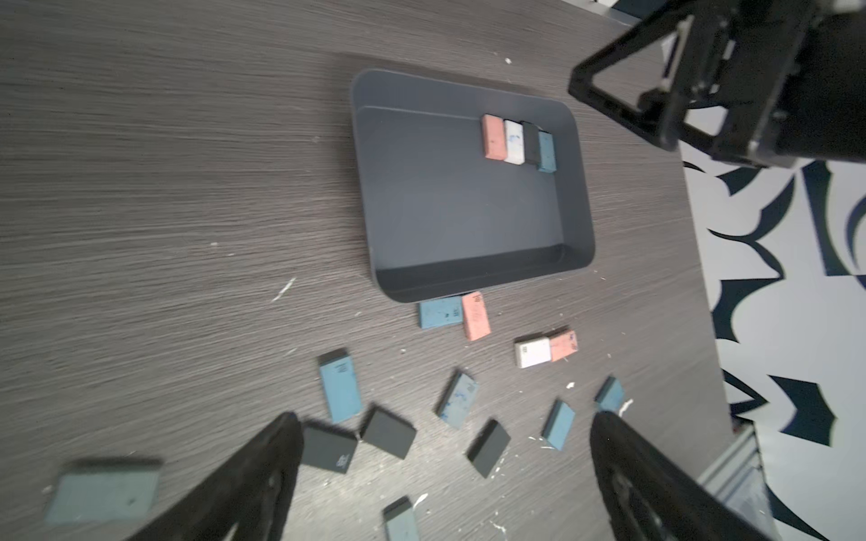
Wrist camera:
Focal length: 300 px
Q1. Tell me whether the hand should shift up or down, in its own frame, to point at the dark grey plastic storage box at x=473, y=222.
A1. Go down.

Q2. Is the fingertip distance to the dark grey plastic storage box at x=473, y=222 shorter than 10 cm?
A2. no

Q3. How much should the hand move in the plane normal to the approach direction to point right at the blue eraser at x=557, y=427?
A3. Move the gripper 5.3 in right and 9.1 in down.

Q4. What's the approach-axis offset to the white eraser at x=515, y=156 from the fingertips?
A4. 12.0 in forward.

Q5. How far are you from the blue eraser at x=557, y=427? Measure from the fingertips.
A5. I'd put it at 12.5 in.

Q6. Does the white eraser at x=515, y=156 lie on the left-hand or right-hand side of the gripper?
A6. Should be right.

